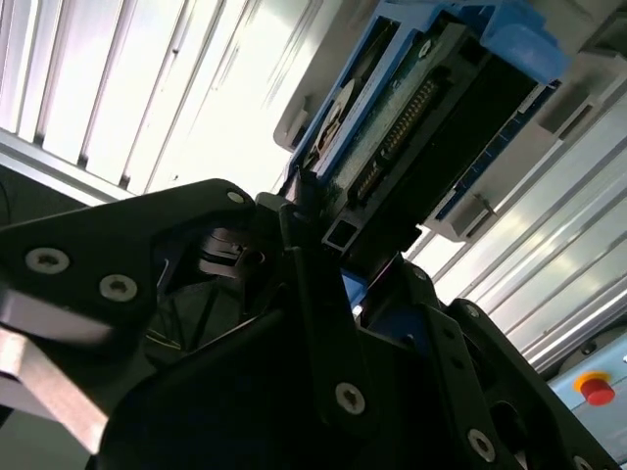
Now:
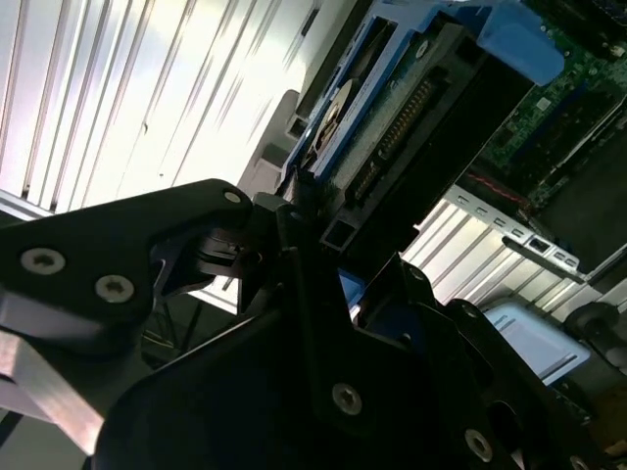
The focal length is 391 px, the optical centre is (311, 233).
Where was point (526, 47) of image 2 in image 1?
moved
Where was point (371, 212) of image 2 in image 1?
moved
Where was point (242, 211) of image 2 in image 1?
on the gripper
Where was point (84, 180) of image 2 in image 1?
[43, 62]
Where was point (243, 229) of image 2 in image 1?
on the gripper
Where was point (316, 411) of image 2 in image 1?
on the gripper
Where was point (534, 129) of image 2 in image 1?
out of view
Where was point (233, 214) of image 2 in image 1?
on the gripper
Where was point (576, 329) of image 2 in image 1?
out of view
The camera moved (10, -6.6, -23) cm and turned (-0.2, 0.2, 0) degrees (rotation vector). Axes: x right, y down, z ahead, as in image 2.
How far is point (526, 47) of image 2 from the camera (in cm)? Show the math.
In image 1: it moved, so can't triangulate
Depth by eye ≈ 8.7 cm
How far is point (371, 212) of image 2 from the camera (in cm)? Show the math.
In image 1: it moved, so can't triangulate
Depth by eye ≈ 11.6 cm
